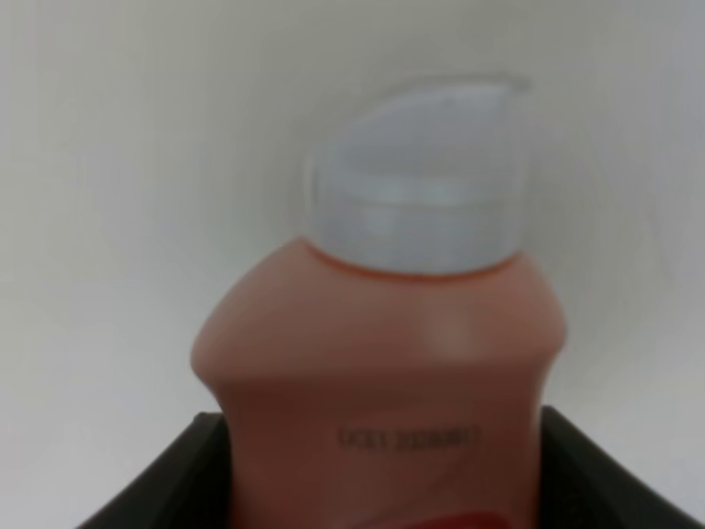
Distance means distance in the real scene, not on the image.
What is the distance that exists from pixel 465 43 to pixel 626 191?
4.3 centimetres

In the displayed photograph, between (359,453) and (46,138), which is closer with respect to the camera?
(359,453)

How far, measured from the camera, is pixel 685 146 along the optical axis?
12.4 centimetres

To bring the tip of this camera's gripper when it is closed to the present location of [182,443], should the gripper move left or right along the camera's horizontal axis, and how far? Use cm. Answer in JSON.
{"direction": "left", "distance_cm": 3.1}

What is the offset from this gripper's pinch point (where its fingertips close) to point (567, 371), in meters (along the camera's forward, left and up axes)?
(0.026, -0.043, 0.007)

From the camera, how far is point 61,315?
0.153m

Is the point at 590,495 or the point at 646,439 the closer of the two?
the point at 590,495

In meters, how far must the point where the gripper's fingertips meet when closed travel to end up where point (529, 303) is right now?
0.044

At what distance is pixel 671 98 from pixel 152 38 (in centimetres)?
9.3

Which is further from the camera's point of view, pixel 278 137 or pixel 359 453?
pixel 278 137

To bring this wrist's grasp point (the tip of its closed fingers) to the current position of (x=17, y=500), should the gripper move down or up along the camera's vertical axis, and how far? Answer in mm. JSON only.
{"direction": "down", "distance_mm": 33}

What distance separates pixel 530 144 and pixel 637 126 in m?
0.019

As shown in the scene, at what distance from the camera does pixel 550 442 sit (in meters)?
0.103

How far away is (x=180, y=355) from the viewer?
156mm

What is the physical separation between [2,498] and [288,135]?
5.21 inches

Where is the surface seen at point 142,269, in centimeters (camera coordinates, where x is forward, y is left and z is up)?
(14.6, 4.7, 0.0)

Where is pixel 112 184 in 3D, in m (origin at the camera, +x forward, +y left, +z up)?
(0.136, 0.050, 0.017)

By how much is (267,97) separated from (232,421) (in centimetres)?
6.2

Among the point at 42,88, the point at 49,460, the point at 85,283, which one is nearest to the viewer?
the point at 42,88

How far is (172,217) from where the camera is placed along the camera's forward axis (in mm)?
139

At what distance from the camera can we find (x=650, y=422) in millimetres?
155

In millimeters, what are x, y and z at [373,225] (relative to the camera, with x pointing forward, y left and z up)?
(136, -3, 9)

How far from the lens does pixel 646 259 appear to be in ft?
0.446

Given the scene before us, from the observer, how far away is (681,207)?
0.427 feet

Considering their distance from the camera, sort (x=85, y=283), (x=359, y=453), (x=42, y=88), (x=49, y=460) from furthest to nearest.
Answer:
(x=49, y=460) → (x=85, y=283) → (x=42, y=88) → (x=359, y=453)

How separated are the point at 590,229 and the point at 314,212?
0.182 ft

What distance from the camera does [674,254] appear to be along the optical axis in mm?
135
